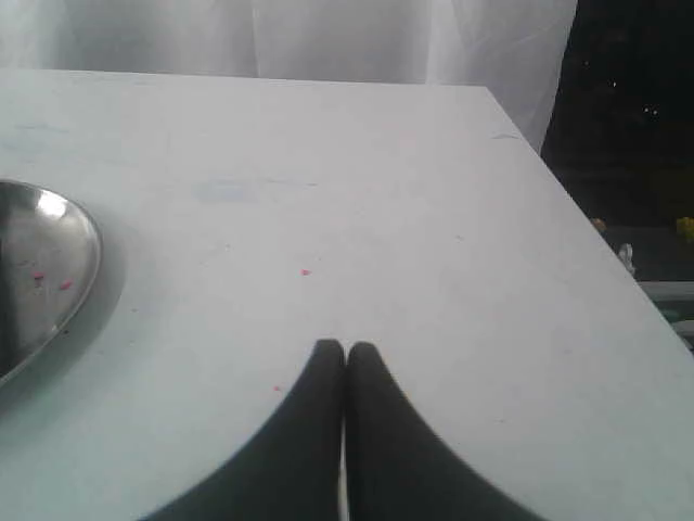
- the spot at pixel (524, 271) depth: 16.1 inches
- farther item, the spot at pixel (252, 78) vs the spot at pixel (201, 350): The spot at pixel (252, 78)
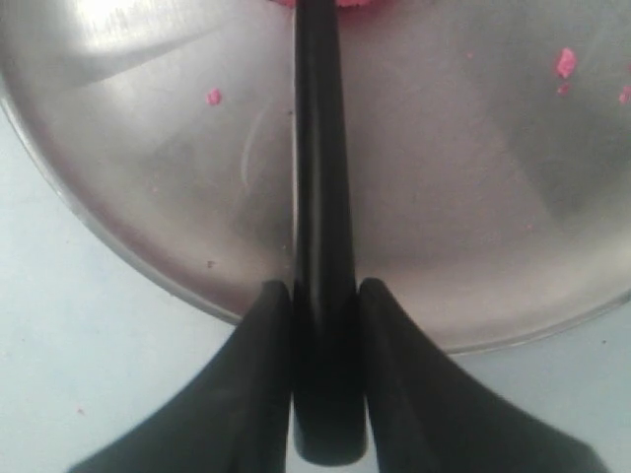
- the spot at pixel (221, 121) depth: 6.7 inches
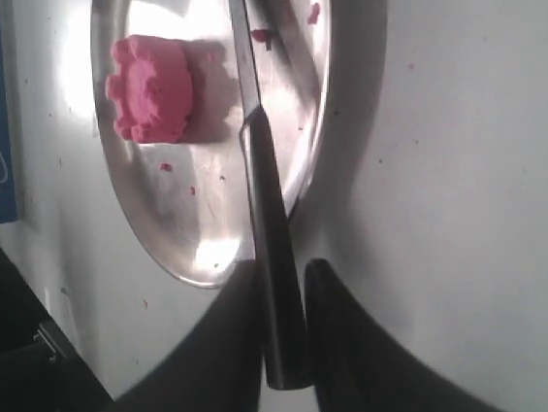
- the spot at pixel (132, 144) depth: 14.1 inches
